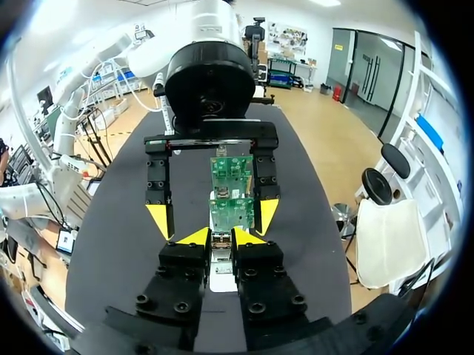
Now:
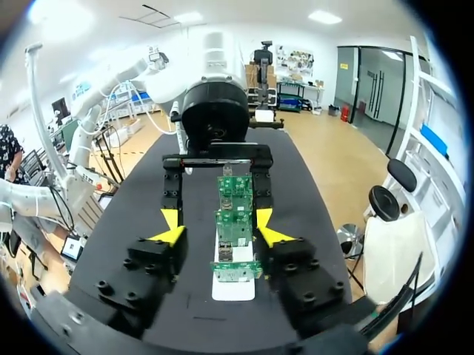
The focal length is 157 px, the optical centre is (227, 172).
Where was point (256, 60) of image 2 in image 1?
[247, 35]
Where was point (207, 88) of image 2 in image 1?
[201, 48]
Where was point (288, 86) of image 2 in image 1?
[279, 62]
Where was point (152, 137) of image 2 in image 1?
[138, 115]
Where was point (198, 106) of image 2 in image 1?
[188, 71]
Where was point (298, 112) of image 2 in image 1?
[288, 89]
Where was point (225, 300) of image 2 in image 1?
[223, 291]
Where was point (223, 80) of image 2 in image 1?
[220, 42]
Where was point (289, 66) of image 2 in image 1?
[282, 43]
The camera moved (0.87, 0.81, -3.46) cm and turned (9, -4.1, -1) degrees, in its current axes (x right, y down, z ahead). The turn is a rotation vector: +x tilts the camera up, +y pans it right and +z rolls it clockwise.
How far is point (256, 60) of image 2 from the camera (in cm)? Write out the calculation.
In image 1: (247, 35)
Lens distortion: too large to triangulate
Estimated depth ≈ 176.3 cm
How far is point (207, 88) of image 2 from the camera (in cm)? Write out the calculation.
In image 1: (201, 48)
Lens distortion: too large to triangulate
Estimated depth ≈ 12.6 cm
